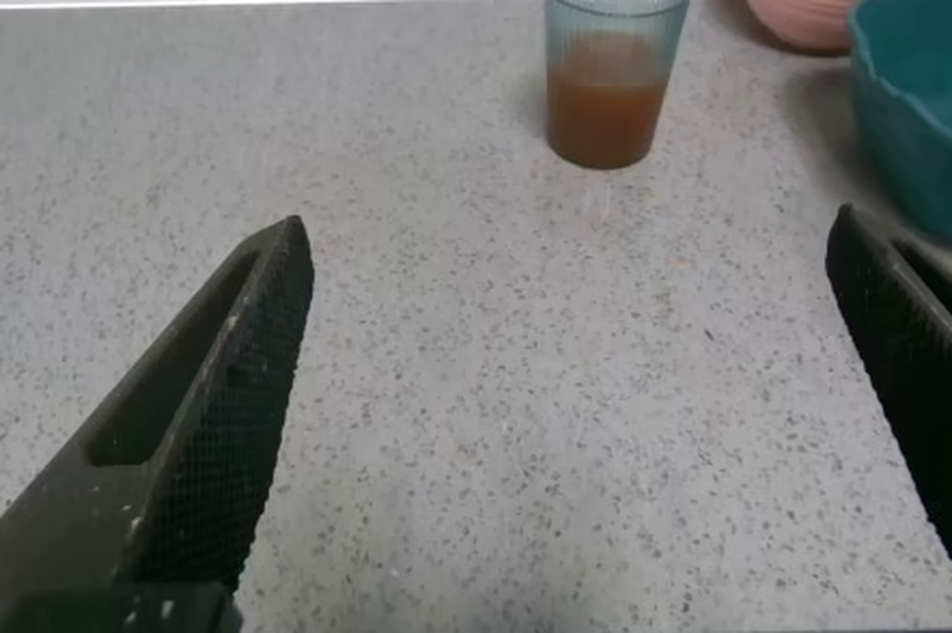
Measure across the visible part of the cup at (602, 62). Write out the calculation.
Physical size ≈ 7.4 cm
Edge pixels: (546, 62), (673, 62)
Apparent size = 673 − 546 = 127 px
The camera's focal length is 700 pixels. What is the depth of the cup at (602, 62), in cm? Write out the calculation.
Depth = focal length × physical size / apparent size = 700 × 7.4 / 127 = 40.8 cm
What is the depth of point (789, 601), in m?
0.259
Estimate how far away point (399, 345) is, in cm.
34.4
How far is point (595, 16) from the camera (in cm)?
37.7
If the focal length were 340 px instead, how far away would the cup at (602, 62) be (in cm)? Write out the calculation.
Depth = focal length × physical size / apparent size = 340 × 7.4 / 127 = 19.8 cm
